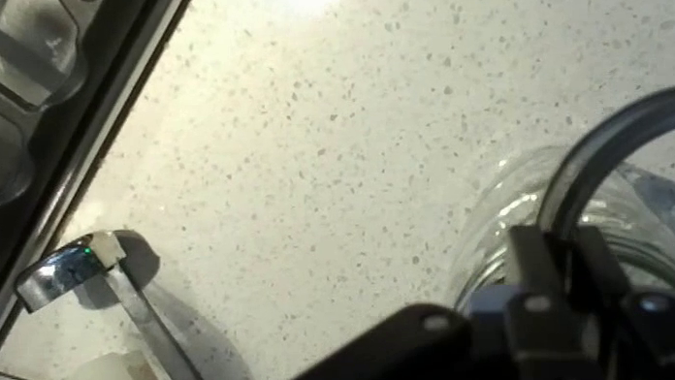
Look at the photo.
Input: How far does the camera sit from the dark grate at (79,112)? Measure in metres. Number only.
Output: 0.38
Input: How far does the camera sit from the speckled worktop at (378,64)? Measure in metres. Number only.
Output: 0.37
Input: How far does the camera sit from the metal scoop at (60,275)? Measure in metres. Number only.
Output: 0.38
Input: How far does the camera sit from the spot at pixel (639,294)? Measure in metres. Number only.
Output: 0.13
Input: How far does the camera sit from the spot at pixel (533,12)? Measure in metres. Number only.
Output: 0.34
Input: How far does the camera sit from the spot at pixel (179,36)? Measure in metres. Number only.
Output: 0.39
